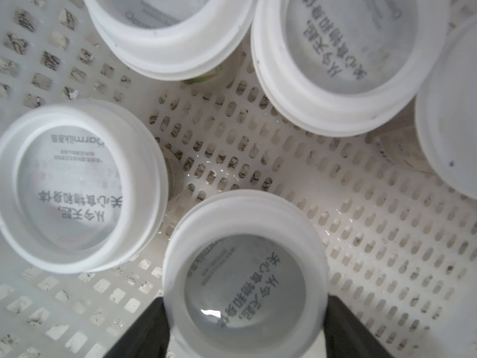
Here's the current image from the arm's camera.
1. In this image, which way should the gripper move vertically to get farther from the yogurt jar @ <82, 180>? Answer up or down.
Down.
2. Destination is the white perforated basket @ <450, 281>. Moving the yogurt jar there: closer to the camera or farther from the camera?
Farther.
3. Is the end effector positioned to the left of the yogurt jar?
No.
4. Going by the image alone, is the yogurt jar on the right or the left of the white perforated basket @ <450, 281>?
Left.
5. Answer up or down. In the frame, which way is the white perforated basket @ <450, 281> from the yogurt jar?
Down.
